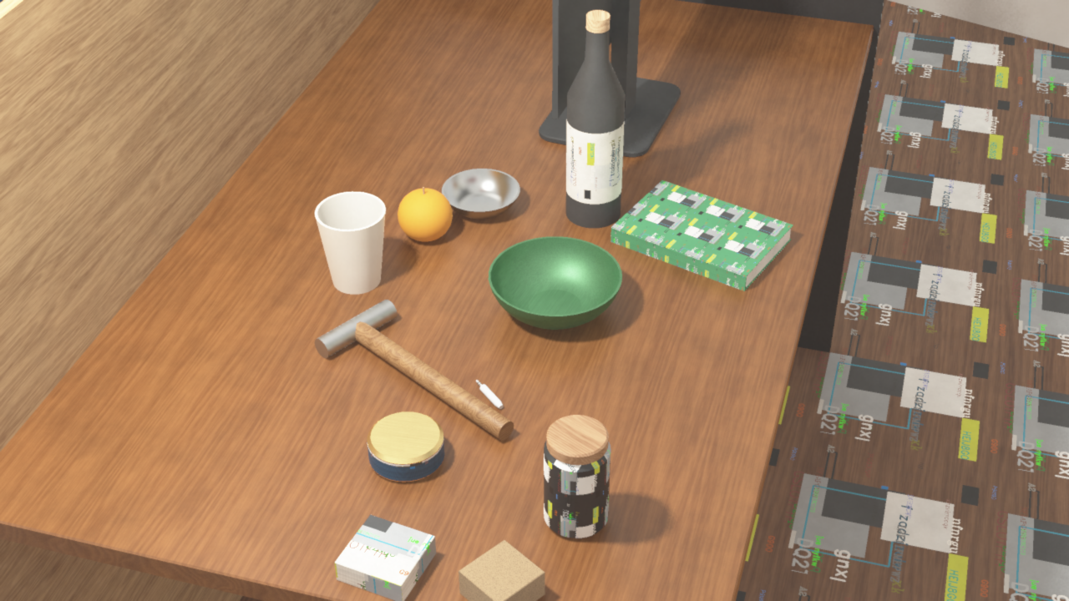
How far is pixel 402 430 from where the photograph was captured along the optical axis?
1.646 m

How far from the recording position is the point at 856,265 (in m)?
3.157

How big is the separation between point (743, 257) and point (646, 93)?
1.529 feet

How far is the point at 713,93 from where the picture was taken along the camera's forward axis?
2311mm

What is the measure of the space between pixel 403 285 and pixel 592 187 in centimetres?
28.7

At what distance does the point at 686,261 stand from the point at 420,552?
0.612 meters

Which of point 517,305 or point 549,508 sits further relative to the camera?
point 517,305

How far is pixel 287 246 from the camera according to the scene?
198.7cm

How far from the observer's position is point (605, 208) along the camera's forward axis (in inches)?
78.82

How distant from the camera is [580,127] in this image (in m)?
1.928

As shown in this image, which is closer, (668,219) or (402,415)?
(402,415)

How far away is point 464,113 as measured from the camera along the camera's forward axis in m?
2.265

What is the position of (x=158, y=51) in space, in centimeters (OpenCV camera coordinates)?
(-47.4, -31.4, 186.0)

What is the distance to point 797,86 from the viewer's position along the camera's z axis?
2.327m

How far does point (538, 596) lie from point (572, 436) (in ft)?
0.542

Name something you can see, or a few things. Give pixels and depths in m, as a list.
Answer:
- jar [576,476]: 1.500 m
- box [502,577]: 1.475 m

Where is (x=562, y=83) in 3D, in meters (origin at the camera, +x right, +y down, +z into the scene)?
(0.037, -0.291, 1.973)

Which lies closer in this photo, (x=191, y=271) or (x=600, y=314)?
(x=600, y=314)
